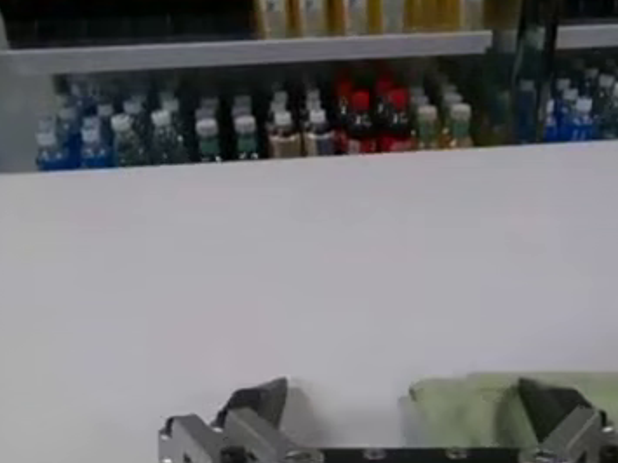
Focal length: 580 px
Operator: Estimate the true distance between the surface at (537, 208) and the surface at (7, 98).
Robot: 41.8 inches
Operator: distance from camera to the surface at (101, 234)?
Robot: 13.7 inches
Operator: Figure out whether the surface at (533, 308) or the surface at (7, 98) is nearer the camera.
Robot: the surface at (533, 308)
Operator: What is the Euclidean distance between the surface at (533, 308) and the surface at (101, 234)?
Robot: 9.6 inches
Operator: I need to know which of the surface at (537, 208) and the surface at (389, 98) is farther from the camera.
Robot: the surface at (389, 98)
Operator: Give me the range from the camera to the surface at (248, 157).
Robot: 46.3 inches
